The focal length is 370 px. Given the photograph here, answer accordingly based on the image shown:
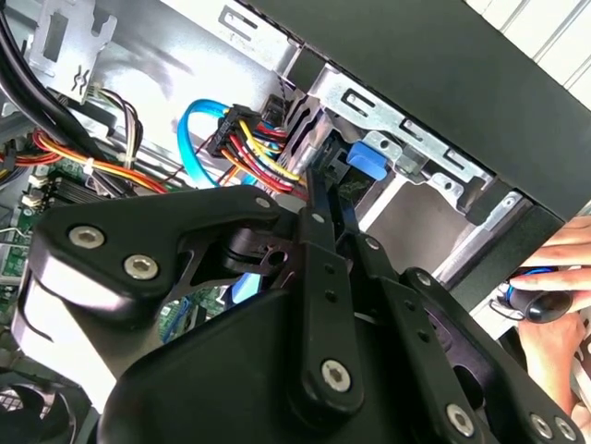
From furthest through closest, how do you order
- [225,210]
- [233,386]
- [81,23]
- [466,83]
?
1. [81,23]
2. [466,83]
3. [225,210]
4. [233,386]

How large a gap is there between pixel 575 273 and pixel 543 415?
317 mm

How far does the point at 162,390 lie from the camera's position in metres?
0.06

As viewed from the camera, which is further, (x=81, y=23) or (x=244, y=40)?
(x=81, y=23)

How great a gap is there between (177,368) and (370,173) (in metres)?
0.11

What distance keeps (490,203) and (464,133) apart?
3.8 centimetres

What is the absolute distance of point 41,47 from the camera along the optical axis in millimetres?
208

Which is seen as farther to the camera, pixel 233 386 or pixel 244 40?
pixel 244 40

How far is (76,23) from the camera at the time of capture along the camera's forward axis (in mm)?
204

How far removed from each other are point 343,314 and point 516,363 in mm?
52

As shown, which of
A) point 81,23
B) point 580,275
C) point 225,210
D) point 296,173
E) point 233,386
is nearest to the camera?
point 233,386

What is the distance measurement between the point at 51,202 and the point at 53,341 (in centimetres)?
27.5

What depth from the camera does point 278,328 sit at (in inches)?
3.06

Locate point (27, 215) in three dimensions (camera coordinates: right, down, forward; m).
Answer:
(-0.227, -0.003, 0.308)

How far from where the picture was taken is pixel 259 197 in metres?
0.11

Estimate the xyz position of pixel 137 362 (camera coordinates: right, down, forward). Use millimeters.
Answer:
(-26, 24, 61)

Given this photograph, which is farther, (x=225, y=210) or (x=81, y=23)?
(x=81, y=23)

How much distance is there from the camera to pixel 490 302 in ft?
1.34

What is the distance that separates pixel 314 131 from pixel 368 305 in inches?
3.84

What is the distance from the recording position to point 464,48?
0.383ft

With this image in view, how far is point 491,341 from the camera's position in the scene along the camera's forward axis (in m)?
0.10

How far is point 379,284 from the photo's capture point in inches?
3.94

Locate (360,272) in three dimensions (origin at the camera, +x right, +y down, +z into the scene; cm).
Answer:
(2.0, 1.6, 11.2)
